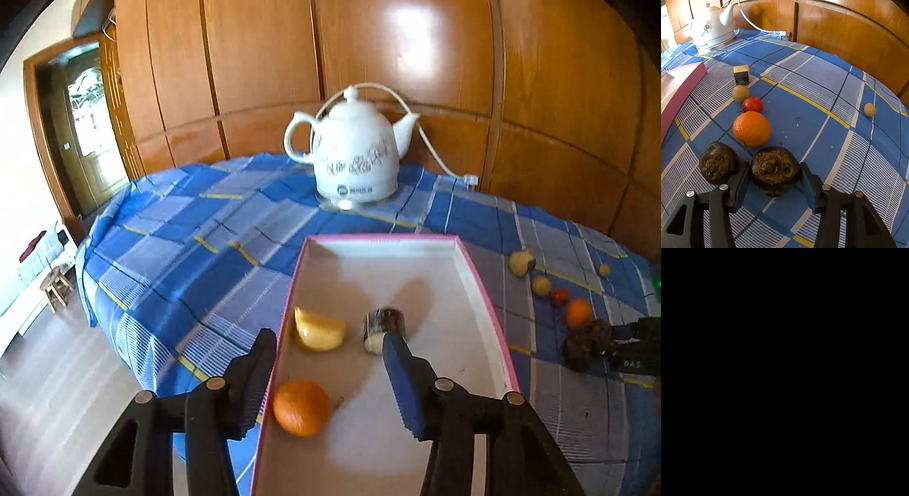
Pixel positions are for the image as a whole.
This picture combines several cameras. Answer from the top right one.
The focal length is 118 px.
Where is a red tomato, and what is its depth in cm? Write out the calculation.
Position in the image: (753, 104)
Endpoints: (742, 104), (763, 105)
Size in pixels = √((763 − 742)² + (105 − 104)²) = 21 px
Physical size ≈ 2.7 cm
Depth = focal length × physical size / size in pixels = 118 × 2.7 / 21 = 15.2 cm
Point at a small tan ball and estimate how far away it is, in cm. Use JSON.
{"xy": [869, 109], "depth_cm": 14.5}
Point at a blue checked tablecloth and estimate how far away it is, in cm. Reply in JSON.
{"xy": [815, 86], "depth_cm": 17.9}
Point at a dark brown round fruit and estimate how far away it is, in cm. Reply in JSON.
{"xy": [775, 169], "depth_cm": 10.0}
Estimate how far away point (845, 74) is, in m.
0.201
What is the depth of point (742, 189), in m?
0.084
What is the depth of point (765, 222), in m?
0.096
